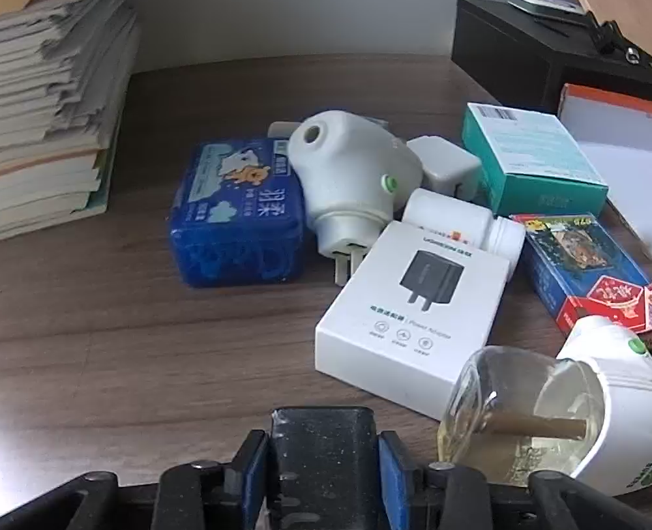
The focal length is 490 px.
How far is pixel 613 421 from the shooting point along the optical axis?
0.370 feet

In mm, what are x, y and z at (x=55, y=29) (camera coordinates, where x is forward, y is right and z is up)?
(187, -126, 118)

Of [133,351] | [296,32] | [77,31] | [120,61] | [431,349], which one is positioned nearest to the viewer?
[431,349]

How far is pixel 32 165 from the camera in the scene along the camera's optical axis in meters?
0.23

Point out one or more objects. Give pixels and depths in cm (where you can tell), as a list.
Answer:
- black plug adapter (324, 474): 12.9 cm
- black shelf (541, 57): 32.6 cm
- clear liquid bottle (580, 416)
- white charger (446, 165): 26.0 cm

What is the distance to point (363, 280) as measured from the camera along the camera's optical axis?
0.619ft

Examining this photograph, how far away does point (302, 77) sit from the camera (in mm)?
432

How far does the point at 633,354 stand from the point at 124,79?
367 mm

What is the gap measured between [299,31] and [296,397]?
1.415ft

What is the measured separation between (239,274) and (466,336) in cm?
10.4

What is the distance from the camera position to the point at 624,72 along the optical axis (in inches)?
12.54

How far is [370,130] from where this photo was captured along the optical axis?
0.718 feet

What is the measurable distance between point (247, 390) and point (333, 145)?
0.11 meters

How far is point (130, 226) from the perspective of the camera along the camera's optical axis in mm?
258

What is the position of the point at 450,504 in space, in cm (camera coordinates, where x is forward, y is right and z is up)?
(8.0, 2.3, -4.4)

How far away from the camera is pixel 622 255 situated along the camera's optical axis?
22.0cm

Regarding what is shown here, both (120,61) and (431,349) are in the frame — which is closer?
(431,349)

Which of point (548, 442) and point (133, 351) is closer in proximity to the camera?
point (548, 442)
